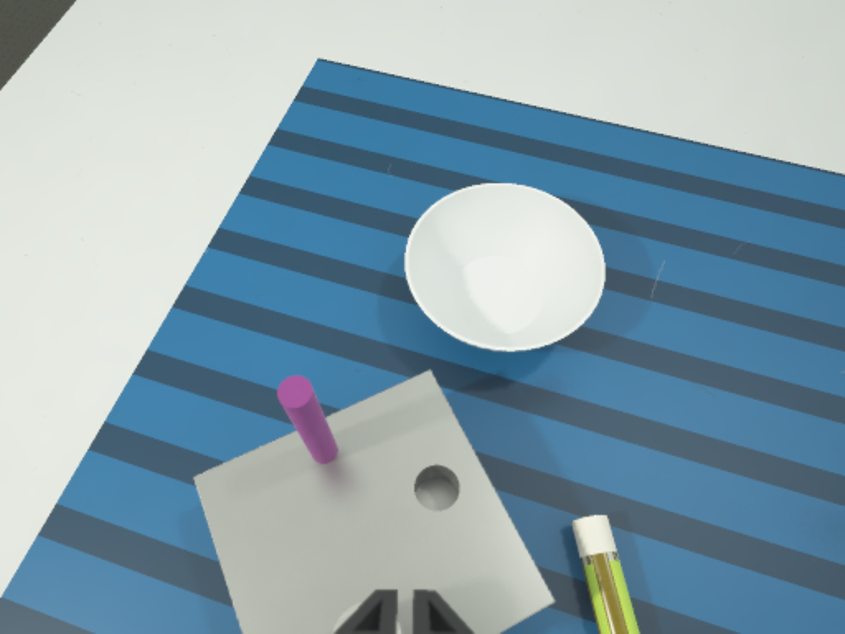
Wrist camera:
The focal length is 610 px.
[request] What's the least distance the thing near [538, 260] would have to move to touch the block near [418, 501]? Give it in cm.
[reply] 2 centimetres
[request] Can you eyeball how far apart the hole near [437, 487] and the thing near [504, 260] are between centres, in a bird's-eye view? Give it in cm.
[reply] 11 centimetres
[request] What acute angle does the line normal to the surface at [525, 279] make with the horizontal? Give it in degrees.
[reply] 89 degrees
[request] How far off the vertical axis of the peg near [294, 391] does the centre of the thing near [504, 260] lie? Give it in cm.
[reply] 11 centimetres
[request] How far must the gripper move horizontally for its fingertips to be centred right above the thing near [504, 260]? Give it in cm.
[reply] 15 centimetres
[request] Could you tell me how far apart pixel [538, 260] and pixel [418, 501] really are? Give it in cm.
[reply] 13 centimetres
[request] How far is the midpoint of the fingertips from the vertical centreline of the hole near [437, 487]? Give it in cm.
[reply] 4 centimetres
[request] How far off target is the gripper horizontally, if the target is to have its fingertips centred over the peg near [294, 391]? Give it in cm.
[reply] 7 centimetres
